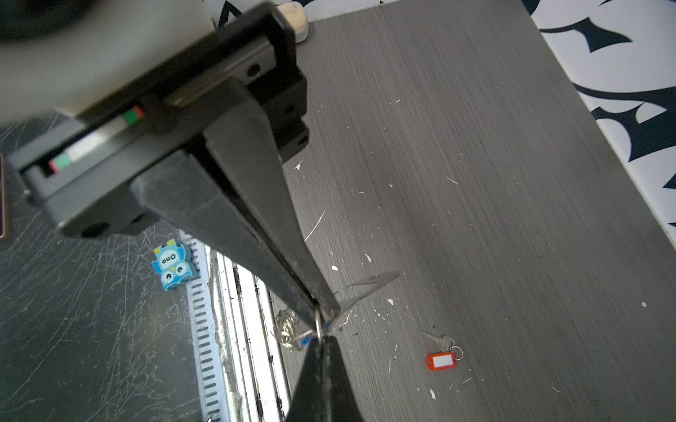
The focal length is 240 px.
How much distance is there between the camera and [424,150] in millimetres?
462

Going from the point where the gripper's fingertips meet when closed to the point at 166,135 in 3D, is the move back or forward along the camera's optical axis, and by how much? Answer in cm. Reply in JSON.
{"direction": "back", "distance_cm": 2.2}

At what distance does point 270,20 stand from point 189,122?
0.04 m

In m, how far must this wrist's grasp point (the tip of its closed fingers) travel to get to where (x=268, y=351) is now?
0.33

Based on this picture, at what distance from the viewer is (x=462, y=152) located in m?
0.46

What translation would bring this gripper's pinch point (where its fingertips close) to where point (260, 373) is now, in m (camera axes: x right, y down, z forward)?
(-0.094, 0.180, 0.268)

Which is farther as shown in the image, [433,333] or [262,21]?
[433,333]

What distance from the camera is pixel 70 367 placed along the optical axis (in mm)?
360

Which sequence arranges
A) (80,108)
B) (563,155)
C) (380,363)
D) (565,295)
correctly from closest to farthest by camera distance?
(80,108)
(380,363)
(565,295)
(563,155)

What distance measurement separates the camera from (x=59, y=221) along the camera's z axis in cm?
6.7

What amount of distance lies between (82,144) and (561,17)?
845mm

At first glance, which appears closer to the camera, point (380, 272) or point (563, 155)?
point (380, 272)

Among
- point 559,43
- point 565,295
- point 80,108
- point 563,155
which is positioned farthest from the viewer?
point 559,43

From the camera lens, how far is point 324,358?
79 millimetres

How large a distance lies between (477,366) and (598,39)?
2.113ft

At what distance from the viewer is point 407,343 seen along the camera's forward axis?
1.235 feet

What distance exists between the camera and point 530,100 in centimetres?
49.5

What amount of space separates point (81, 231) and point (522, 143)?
0.63m

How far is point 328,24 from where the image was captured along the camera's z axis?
1.771 ft

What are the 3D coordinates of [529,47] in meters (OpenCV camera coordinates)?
(0.467, -0.350, 0.531)

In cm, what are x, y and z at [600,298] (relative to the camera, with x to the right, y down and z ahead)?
(46.8, 13.3, 39.6)

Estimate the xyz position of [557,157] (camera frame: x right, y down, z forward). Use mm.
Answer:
(462, -104, 463)

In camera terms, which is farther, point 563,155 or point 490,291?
point 563,155

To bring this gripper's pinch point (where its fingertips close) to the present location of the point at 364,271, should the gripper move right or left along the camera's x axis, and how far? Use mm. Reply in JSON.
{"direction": "right", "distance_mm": 73}

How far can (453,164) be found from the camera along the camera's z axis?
0.46m

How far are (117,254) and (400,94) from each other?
1.971 ft
